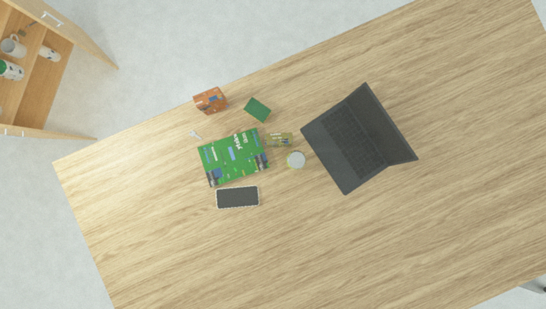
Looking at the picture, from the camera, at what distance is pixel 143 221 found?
50.18 inches

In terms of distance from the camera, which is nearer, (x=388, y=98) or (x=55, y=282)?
(x=388, y=98)

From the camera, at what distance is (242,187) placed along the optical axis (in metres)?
1.269

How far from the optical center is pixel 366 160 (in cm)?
126.6

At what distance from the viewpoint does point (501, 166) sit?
1277 millimetres

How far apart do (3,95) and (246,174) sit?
1555 millimetres

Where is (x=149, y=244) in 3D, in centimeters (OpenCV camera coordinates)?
(-46.1, 33.4, 127.2)

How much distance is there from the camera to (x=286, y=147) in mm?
1281

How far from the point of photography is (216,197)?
49.93 inches

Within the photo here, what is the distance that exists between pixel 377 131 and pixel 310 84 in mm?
303

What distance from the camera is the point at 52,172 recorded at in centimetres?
212.6

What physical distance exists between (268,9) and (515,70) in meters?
1.410

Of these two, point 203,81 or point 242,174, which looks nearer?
point 242,174

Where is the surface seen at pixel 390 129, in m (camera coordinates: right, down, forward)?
(0.384, -0.081, 1.118)

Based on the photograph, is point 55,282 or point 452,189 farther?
point 55,282

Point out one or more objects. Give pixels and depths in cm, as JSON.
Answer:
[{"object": "laptop", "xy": [357, 140], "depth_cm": 126.9}, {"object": "box", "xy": [278, 140], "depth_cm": 110.0}, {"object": "phone", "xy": [237, 197], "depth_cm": 126.8}, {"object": "book", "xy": [233, 157], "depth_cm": 126.3}]

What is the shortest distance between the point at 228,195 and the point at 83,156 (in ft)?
1.859

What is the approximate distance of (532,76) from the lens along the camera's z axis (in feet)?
4.221
